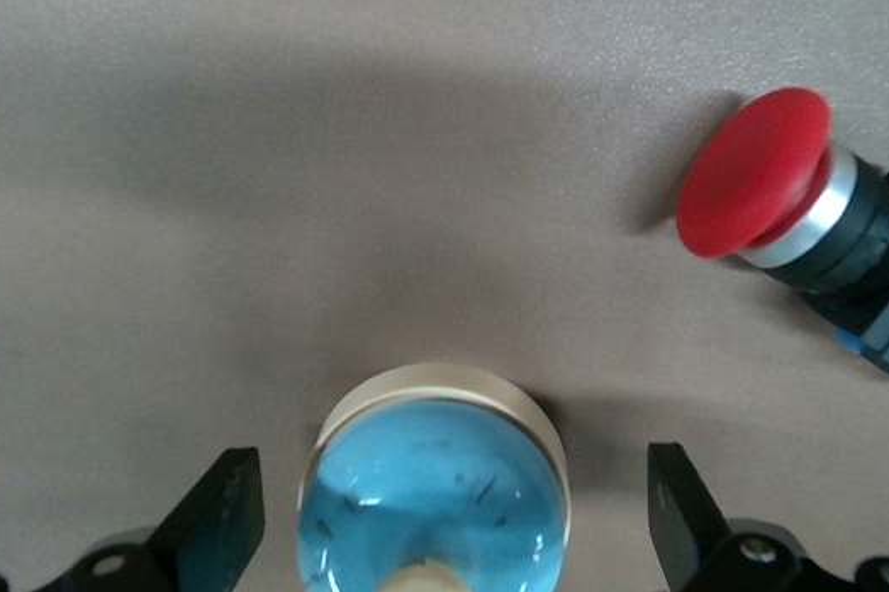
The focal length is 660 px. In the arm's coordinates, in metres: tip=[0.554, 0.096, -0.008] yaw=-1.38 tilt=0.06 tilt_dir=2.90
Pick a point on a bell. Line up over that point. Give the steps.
Bell: pixel (435, 523)
Where the gripper would land: (454, 456)
Gap right in the picture ≈ 0.000 m
Gap up in the picture ≈ 0.007 m, after correcting for the viewing angle (in raw pixels, the point is below the landing spot)
Picture right, in the arm's axes = (cos(yaw), sin(yaw)) = (cos(-1.38), sin(-1.38)) = (0.190, -0.982)
Picture up, in the arm's axes = (-sin(yaw), cos(yaw)) = (0.982, 0.190)
Move = gap right * picture right + gap up * picture up = 0.000 * (0.190, -0.982) + 0.007 * (0.982, 0.190) = (0.007, 0.001) m
Goal = tip + move = (0.554, 0.096) + (0.007, 0.001) = (0.561, 0.097) m
Distance to move = sqrt(0.007^2 + 0.001^2) = 0.007 m
Lined up before moving (within 0.02 m)? 0.007 < 0.02, so yes
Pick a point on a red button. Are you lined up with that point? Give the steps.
Red button: pixel (757, 173)
Where the gripper would land: (454, 456)
Gap right in the picture ≈ 0.060 m
Gap up in the picture ≈ 0.074 m
Picture right, in the arm's axes = (cos(yaw), sin(yaw)) = (cos(-1.38), sin(-1.38)) = (0.190, -0.982)
Picture up, in the arm's axes = (-sin(yaw), cos(yaw)) = (0.982, 0.190)
Move = gap right * picture right + gap up * picture up = 0.060 * (0.190, -0.982) + 0.074 * (0.982, 0.190) = (0.084, -0.045) m
Goal = tip + move = (0.554, 0.096) + (0.084, -0.045) = (0.638, 0.051) m
Distance to move = sqrt(0.084^2 + (-0.045)^2) = 0.095 m
Lined up (within 0.02 m)? 0.095 >= 0.02, so no
